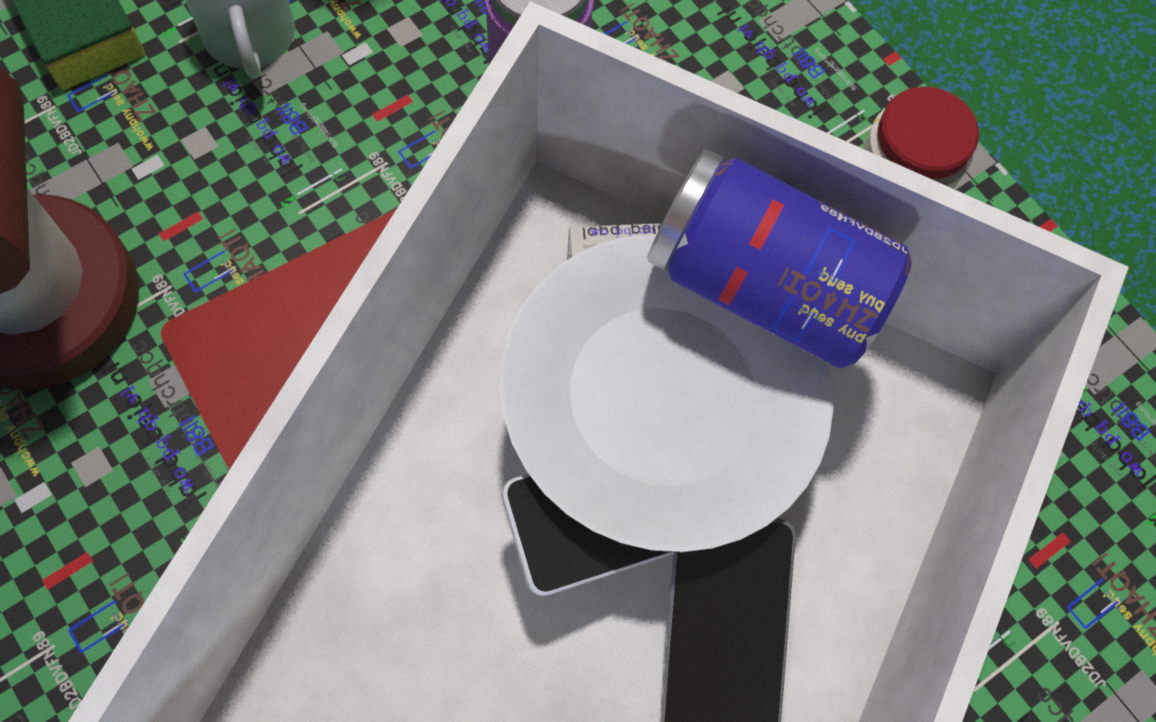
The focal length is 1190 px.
what depth is the mug at column 244, row 27 at
Measure in millimeters. Just the number. Answer: 854
Work out how far the plate at column 658, row 404 is from the camera's viewpoint. Measure in millimeters. Just the number. Answer: 764
Is the jar at column 780, row 259 out past 1500 mm from the camera? Answer: No.
Less than 2000 mm from the camera: is that where point column 899, row 570 is? Answer: Yes.
What's the length of the vector from the mug at column 244, row 27 to point column 100, row 360? Measure in millimeters. Just the number. Answer: 258
What's the camera's distance to point column 753, row 396? Measure in millimeters. Just the number. Answer: 772
Could you estimate how far point column 100, row 360 is from the camera? Measure in millimeters. Just the number. Answer: 832
i need the depth for point column 484, row 600
Measure in millimeters. Just the number. Answer: 784
